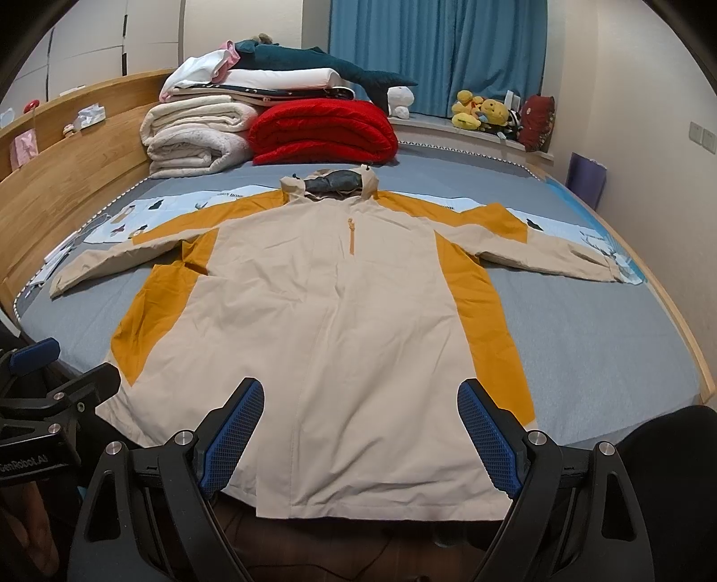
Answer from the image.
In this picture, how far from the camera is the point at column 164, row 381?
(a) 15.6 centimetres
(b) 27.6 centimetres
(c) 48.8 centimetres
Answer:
(b)
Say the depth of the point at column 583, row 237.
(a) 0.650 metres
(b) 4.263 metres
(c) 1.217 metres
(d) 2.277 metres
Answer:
(a)
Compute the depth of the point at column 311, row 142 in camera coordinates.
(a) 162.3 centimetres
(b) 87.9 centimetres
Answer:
(b)
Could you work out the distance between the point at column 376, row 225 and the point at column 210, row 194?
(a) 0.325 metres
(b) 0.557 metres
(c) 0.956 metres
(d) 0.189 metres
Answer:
(b)
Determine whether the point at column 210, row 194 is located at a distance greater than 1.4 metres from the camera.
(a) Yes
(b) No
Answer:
(b)
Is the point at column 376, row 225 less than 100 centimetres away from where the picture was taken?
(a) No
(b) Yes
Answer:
(b)
